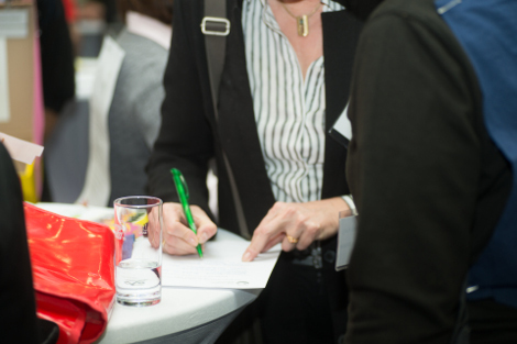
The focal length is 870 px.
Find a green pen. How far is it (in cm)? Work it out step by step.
Pixel: (185, 201)
Opposite edges: (175, 168), (201, 257)
Apparent size = √((201 - 175)² + (257 - 168)²) = 93 px
True size ≈ 13.7 cm
Depth = focal length · true size / apparent size = 870 · 13.7 / 93 = 128.2 cm
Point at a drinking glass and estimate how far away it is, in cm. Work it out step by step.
Pixel: (138, 250)
Opposite edges: (138, 196), (139, 306)
Apparent size = √((139 - 138)² + (306 - 196)²) = 110 px
True size ≈ 13.5 cm
Depth = focal length · true size / apparent size = 870 · 13.5 / 110 = 106.8 cm
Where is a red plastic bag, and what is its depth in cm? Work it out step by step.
Pixel: (72, 273)
Opposite edges: (54, 213), (90, 342)
Apparent size = √((90 - 54)² + (342 - 213)²) = 134 px
True size ≈ 16.0 cm
Depth = focal length · true size / apparent size = 870 · 16.0 / 134 = 103.9 cm
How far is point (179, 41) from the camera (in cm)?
136.3
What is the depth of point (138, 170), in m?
1.705
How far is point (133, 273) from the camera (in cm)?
105.9
